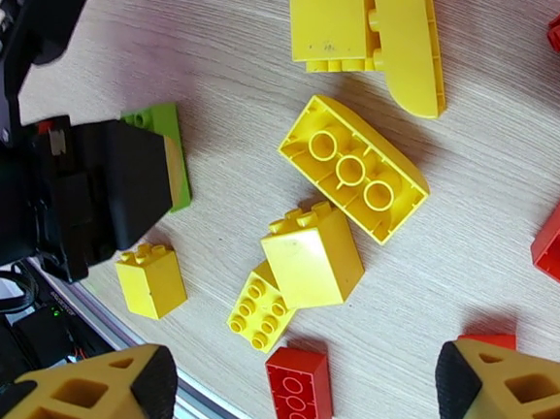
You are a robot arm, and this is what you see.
Quick check: is the yellow brick at <310, 249> within 1 centimeter of the gripper's aim line?
No.
Would moving right or moving left take the gripper away from the yellow lego at <340, 152>?
left
